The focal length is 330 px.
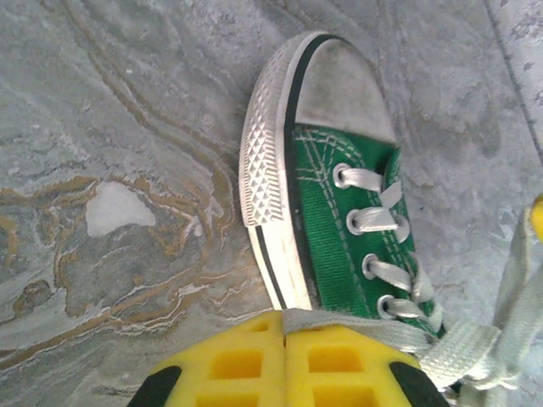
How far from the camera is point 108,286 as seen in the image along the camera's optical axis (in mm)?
103

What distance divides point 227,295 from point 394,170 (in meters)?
0.090

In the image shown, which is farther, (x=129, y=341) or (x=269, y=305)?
(x=269, y=305)

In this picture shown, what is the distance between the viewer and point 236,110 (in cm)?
15.2

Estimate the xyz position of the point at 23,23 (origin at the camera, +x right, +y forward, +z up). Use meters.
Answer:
(-0.081, 0.106, 0.058)

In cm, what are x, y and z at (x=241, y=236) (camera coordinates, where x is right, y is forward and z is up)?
(-1.4, 13.7, -1.3)

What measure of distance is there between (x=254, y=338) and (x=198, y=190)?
7.1 centimetres

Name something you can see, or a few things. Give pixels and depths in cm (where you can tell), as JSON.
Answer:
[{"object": "toe cap", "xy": [339, 80], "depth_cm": 13.5}, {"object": "white lace", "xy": [356, 326]}]

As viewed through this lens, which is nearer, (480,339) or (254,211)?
(480,339)

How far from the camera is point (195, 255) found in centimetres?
12.3

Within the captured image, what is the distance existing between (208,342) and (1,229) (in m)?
0.067

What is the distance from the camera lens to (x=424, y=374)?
5.9 cm

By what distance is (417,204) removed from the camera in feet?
0.764

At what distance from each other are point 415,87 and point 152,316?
0.266 m

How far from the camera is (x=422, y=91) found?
283 millimetres

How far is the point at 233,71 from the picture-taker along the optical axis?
6.15 inches

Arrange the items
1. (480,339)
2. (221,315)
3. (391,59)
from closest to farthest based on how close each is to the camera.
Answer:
1. (480,339)
2. (221,315)
3. (391,59)

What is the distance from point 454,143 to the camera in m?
0.299
